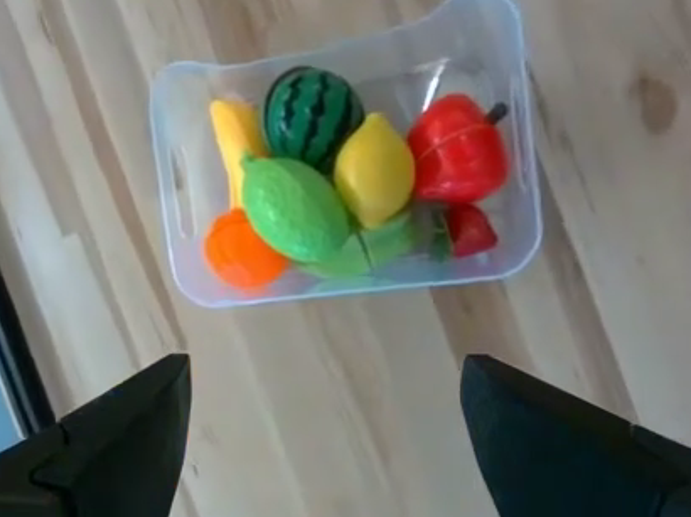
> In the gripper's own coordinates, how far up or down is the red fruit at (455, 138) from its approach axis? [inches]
Up: 1.2 in.
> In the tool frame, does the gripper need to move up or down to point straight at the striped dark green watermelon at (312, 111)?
Up.
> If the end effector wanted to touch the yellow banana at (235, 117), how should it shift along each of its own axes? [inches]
Left: 1.7 in, up: 1.6 in, forward: 10.0 in.
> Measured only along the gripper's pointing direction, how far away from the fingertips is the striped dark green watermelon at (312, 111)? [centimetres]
Approximately 22.5 cm.
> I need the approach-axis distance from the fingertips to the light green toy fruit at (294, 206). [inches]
Approximately 8.0 in.
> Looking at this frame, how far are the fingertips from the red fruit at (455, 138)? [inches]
Approximately 8.5 in.
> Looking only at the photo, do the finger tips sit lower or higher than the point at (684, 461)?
Higher.
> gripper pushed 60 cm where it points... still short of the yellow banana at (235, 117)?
No.
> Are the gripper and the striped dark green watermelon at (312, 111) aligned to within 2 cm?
No.
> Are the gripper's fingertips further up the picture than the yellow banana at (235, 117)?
No.
